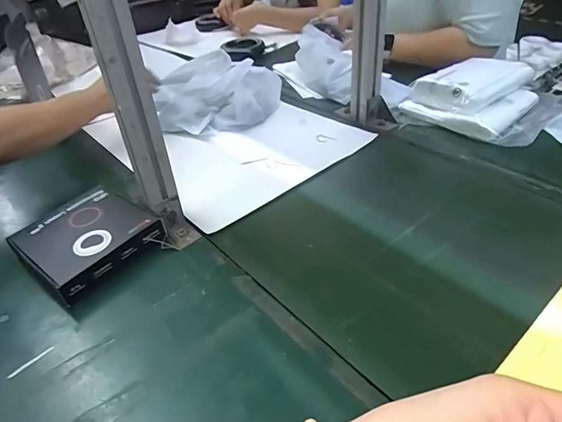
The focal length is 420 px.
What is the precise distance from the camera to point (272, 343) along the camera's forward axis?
44.5cm

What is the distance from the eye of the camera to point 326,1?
140.4 centimetres

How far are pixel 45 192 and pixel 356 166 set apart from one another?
575 mm

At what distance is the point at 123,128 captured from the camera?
52.9cm

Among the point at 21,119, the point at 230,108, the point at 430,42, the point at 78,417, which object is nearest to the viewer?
the point at 78,417

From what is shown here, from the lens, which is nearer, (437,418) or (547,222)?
(437,418)

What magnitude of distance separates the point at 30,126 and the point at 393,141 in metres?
0.605

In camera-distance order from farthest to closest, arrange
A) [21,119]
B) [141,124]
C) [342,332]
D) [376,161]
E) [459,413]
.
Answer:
[376,161]
[21,119]
[141,124]
[342,332]
[459,413]

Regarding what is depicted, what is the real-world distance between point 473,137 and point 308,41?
49.7 centimetres

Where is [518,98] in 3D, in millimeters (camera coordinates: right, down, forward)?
(439, -208, 780)

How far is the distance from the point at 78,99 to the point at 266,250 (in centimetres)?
49.4

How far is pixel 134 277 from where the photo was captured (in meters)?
0.536

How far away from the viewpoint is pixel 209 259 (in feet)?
1.805

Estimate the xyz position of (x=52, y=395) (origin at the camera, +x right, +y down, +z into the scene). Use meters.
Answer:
(-0.231, 0.186, 0.414)

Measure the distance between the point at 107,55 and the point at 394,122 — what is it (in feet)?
1.787

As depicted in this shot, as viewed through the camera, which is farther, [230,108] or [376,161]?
[230,108]

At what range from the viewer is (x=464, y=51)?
0.970m

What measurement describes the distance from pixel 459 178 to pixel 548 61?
1969mm

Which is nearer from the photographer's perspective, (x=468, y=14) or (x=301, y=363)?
(x=301, y=363)

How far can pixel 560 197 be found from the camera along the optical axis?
59.4 centimetres

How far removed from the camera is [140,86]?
47.9 cm

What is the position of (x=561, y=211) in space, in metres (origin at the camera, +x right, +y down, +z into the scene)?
(0.381, 0.000, 0.574)

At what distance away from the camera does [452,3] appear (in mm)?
931
